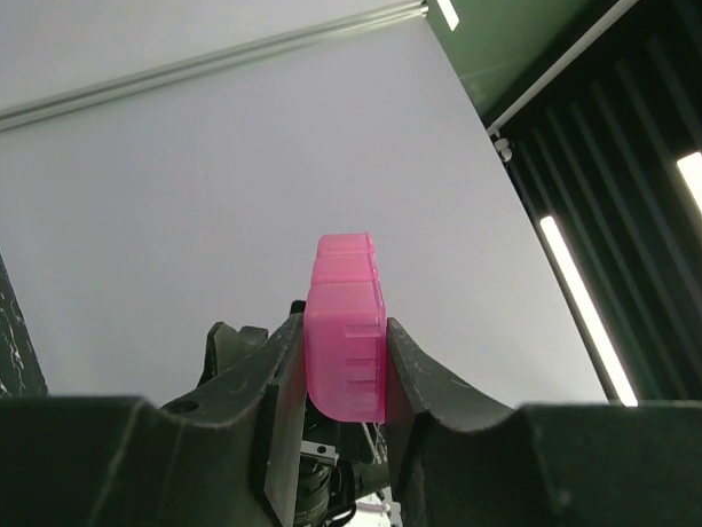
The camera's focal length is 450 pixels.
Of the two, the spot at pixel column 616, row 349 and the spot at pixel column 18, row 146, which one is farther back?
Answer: the spot at pixel column 616, row 349
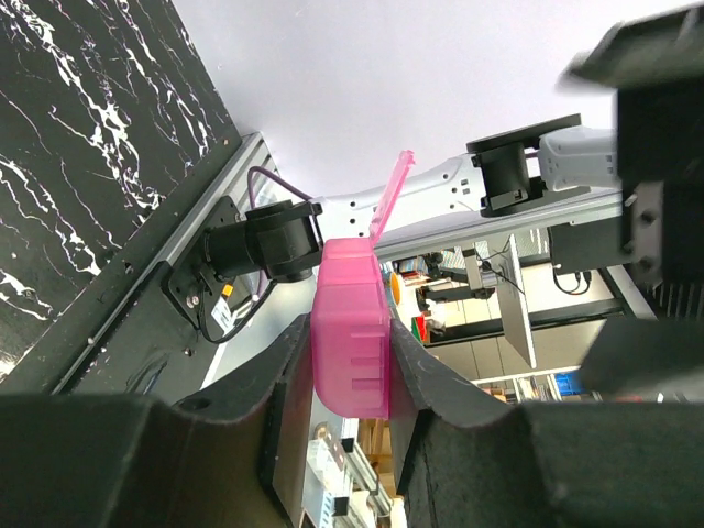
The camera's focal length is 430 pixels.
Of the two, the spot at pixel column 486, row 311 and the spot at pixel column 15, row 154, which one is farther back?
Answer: the spot at pixel column 486, row 311
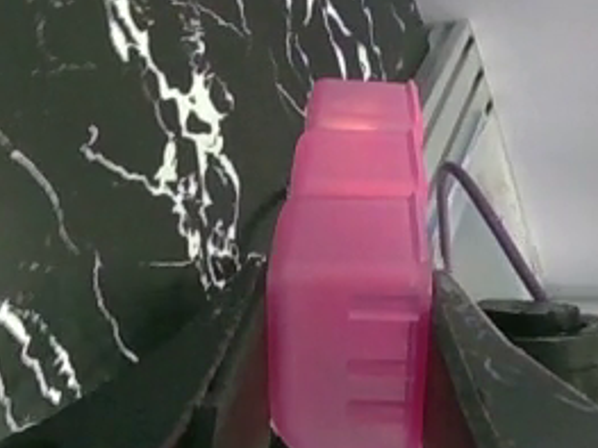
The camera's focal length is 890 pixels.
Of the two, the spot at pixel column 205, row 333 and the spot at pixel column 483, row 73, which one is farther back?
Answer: the spot at pixel column 483, row 73
